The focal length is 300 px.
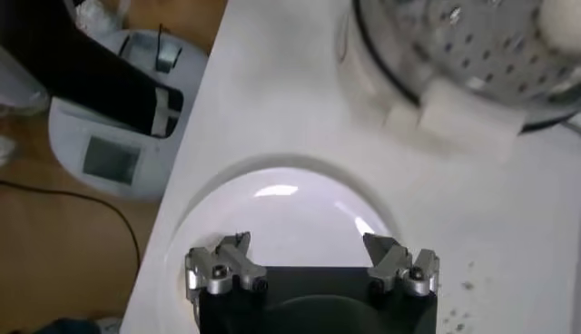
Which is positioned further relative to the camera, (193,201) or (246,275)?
(193,201)

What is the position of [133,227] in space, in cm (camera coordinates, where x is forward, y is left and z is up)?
(113.9, 61.7, -22.7)

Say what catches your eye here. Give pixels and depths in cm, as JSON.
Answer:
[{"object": "bare plate", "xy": [281, 213], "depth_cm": 41.7}, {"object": "steamer", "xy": [472, 54], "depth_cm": 31.1}]

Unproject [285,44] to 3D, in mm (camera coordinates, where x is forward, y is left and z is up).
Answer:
(466, 13, 194)

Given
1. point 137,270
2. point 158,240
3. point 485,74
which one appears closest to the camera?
point 485,74

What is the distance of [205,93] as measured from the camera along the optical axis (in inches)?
17.69

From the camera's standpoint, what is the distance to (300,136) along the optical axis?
44.3cm

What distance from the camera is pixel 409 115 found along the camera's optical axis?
305mm

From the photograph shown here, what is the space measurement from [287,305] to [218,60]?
0.412 m

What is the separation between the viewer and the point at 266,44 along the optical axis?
18.30 inches

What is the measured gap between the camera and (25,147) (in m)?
1.191

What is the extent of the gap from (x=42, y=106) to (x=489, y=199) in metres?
1.572

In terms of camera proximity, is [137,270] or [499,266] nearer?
[499,266]

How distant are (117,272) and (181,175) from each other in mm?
947

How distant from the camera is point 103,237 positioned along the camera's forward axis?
114.4cm

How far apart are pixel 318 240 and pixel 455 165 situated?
0.234 m

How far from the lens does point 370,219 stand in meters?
0.408

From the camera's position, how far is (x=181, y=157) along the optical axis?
0.433m
